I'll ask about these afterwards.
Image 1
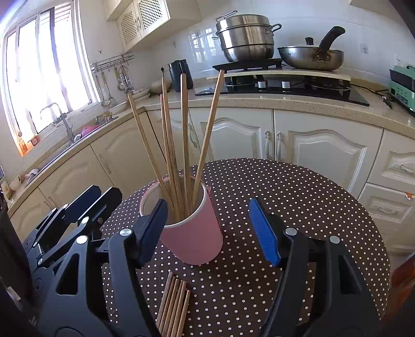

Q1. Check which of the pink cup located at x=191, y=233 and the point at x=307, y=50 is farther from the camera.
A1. the point at x=307, y=50

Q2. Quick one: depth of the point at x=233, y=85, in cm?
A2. 74.8 cm

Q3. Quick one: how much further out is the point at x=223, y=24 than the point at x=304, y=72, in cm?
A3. 11.9 cm

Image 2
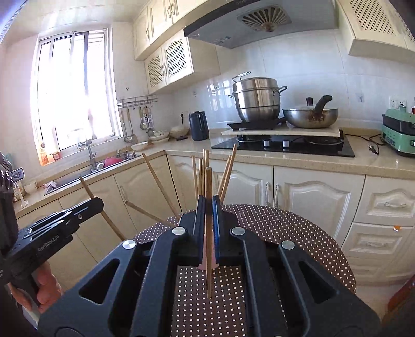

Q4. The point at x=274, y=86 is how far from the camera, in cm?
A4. 77.6 cm

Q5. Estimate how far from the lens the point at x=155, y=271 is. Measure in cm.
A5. 5.0 cm

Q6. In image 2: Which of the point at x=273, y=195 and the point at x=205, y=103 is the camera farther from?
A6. the point at x=205, y=103

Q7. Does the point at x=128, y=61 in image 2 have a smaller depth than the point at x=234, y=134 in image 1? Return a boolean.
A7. false

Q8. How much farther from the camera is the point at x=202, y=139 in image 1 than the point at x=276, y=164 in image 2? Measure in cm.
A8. 18.9 cm

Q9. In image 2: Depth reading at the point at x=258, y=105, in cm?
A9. 80.5 cm

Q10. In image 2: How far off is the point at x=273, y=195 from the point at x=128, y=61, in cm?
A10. 183.3 cm

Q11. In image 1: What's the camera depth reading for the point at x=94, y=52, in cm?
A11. 92.5 cm

